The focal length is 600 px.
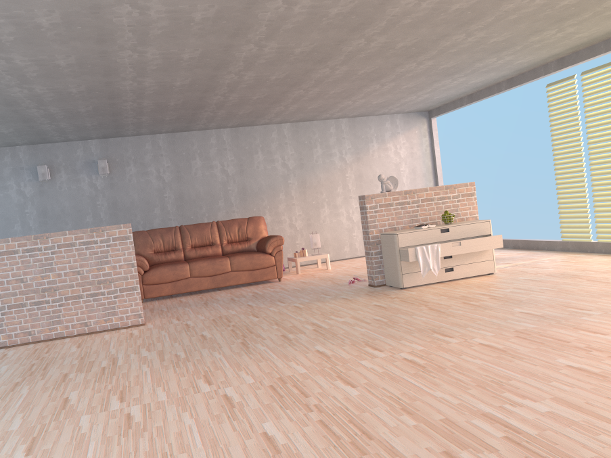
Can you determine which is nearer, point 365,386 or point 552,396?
point 552,396

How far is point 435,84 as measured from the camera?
8360mm

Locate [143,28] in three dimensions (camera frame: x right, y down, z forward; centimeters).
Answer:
(-121, -150, 450)

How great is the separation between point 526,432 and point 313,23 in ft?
11.9

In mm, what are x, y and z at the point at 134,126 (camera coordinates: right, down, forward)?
(-2469, -1488, 8682)

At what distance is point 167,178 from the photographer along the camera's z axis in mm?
9750

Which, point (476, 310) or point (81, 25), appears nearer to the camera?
point (81, 25)

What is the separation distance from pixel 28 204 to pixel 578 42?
7904mm

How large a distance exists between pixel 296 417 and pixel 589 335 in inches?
78.9

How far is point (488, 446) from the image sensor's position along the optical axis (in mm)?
2295

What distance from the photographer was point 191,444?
2.67 m

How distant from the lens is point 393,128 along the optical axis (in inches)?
427

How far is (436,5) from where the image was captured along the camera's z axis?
4850 mm

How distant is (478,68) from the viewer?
25.1 ft

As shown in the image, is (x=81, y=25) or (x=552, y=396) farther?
(x=81, y=25)

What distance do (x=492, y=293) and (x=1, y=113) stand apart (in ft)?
18.4

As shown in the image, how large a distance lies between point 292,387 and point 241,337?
161 centimetres

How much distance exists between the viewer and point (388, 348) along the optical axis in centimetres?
398

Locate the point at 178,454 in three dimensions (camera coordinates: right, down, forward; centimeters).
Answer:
(-55, 98, 258)

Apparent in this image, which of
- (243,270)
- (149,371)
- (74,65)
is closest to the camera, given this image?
(149,371)

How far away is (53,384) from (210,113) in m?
5.16

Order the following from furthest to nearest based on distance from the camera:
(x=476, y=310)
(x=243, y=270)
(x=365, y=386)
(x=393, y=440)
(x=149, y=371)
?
(x=243, y=270)
(x=476, y=310)
(x=149, y=371)
(x=365, y=386)
(x=393, y=440)

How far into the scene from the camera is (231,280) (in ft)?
27.2
